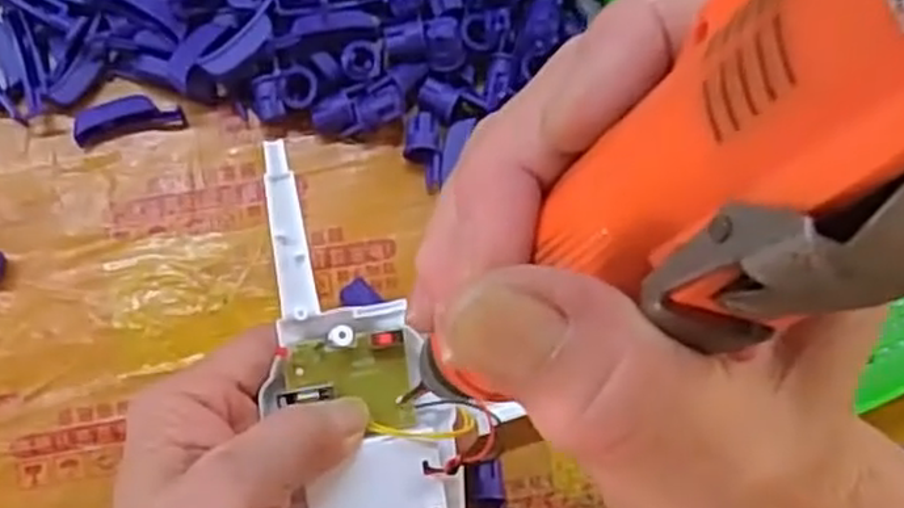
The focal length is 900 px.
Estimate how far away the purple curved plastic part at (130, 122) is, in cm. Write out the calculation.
Opposite edges: (72, 134), (184, 112)
Physical size ~ 4.5 cm
Size in pixels = sqrt((184 - 72)**2 + (134 - 112)**2) = 114 px
Distance = focal length * physical size / size in pixels = 900 * 4.5 / 114 = 35.5 cm
